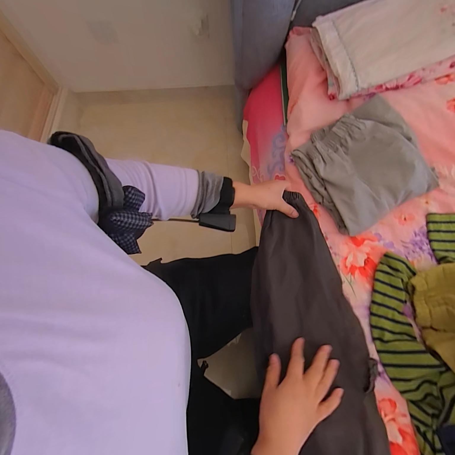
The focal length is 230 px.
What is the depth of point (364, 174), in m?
0.483
